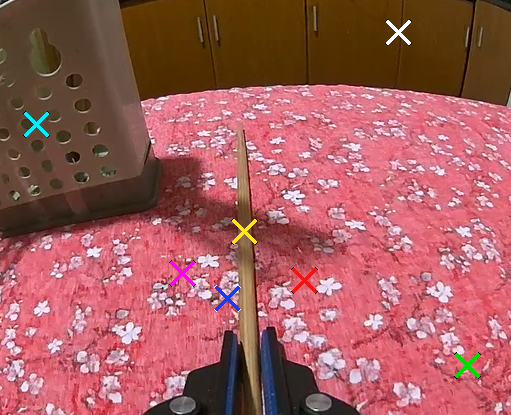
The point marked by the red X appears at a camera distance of 15 centimeters.
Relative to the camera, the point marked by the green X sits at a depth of 11 centimeters.
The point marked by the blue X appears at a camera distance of 14 centimeters.
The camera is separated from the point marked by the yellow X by 17 centimeters.
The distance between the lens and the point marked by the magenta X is 16 centimeters.
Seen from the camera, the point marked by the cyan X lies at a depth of 15 centimeters.
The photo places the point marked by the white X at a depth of 118 centimeters.
